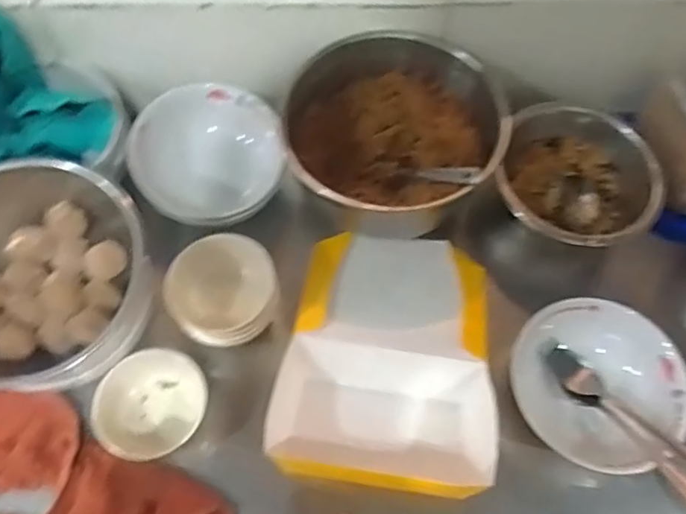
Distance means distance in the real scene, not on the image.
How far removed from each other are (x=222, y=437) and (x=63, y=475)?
0.137m

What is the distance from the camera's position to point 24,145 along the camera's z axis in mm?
601

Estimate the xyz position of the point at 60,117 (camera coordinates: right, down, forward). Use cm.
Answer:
(-29.0, -14.4, 61.1)

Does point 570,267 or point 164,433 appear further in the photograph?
point 570,267

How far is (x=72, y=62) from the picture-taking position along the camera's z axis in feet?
2.062

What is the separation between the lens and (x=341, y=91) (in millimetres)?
655

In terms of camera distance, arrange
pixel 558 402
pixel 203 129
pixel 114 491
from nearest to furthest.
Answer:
pixel 114 491, pixel 558 402, pixel 203 129

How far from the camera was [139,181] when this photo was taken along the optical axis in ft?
1.975

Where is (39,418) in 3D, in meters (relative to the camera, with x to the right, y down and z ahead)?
(-0.271, 0.144, 0.529)

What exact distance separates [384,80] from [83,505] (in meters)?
0.513

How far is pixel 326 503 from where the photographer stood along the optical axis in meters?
0.532

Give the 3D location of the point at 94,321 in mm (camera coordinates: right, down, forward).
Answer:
(-220, 57, 526)

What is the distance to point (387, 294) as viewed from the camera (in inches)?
22.96

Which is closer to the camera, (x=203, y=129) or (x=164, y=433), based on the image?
(x=164, y=433)

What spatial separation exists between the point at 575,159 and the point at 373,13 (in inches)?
10.84

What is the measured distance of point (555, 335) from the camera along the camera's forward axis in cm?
59.1

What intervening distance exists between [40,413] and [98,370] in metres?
0.076

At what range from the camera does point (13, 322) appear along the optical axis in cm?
51.3

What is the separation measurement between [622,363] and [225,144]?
0.452 metres

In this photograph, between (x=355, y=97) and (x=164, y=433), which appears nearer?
(x=164, y=433)

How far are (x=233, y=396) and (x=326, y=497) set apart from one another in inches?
5.04

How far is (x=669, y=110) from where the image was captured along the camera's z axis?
612 mm

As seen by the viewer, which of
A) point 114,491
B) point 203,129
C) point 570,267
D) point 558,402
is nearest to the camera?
point 114,491
